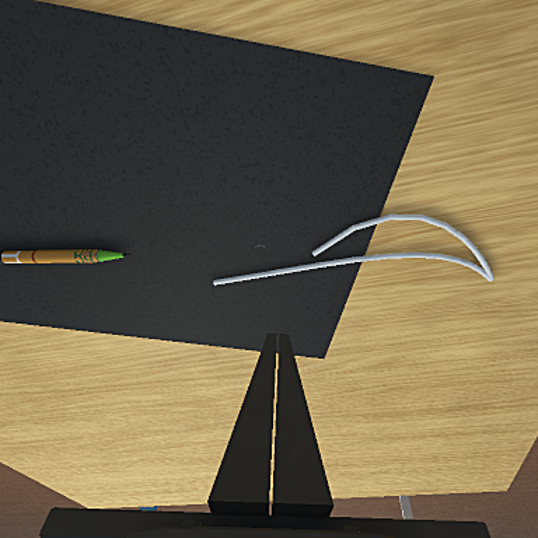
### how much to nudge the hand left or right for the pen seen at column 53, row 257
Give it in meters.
0.160 meters to the left

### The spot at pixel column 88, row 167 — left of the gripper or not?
yes

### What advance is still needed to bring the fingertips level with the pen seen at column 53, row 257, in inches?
3.9 inches

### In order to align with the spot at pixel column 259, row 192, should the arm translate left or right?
left

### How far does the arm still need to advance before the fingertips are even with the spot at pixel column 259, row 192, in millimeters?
106 millimeters

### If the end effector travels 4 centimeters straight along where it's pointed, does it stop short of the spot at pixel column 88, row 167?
yes

